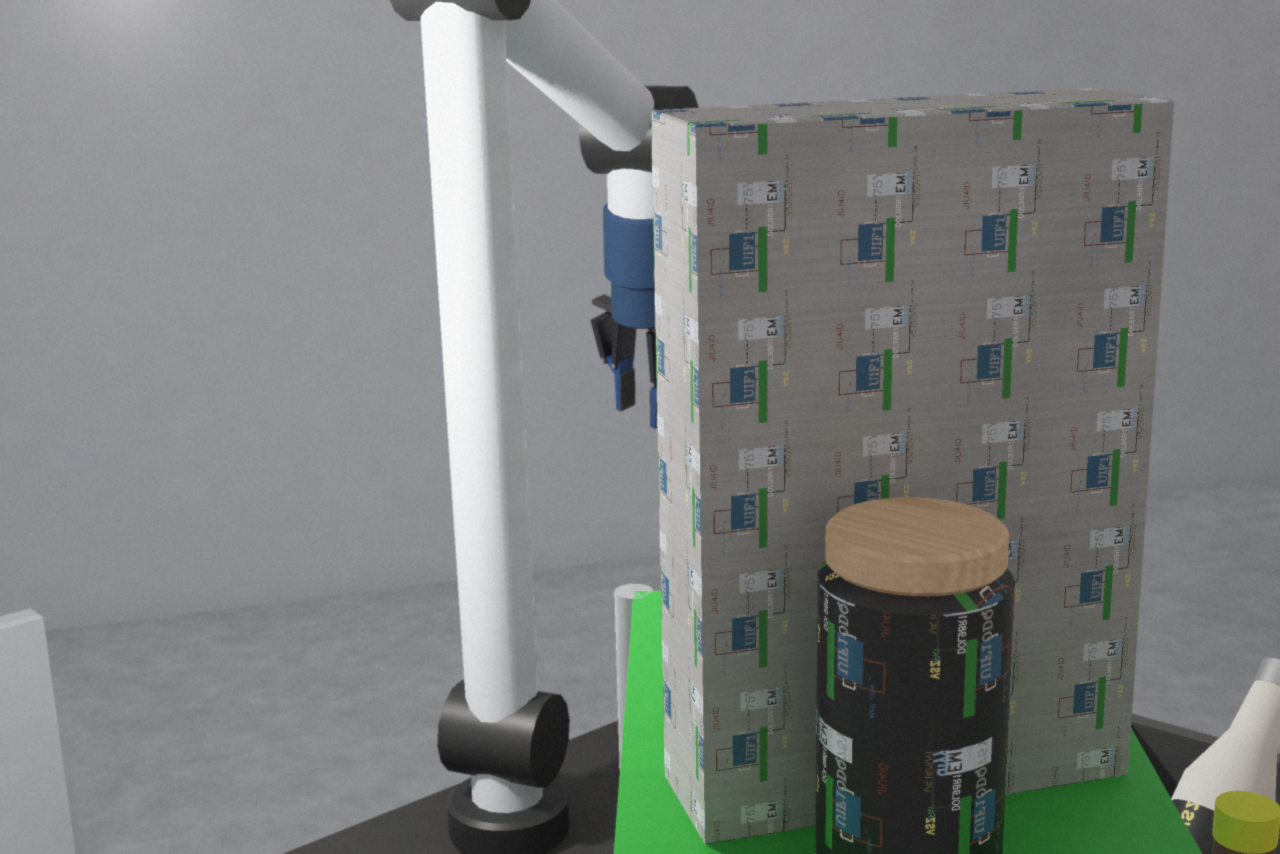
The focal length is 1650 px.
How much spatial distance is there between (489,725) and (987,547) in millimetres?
794

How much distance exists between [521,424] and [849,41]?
2.556 m

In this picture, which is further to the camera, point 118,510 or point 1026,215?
point 118,510

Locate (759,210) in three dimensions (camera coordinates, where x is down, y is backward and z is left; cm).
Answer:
(-7.8, -59.6, -4.3)

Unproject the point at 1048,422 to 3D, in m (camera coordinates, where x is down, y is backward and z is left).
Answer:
(-0.002, -0.652, -0.162)

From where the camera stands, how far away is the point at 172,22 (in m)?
3.216

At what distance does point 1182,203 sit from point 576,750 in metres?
2.909

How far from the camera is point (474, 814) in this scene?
1.327 m

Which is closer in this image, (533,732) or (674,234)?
(674,234)

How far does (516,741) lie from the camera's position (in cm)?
129.5

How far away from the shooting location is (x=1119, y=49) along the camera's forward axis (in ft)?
12.413

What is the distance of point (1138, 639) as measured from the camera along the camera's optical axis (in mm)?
3305

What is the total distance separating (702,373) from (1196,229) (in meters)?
3.638

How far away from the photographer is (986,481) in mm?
652

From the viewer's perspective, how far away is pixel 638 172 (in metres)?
1.406

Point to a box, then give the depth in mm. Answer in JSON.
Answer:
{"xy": [900, 376], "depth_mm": 629}

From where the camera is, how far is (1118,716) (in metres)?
0.700

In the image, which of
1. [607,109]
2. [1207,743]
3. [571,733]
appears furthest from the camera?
[571,733]
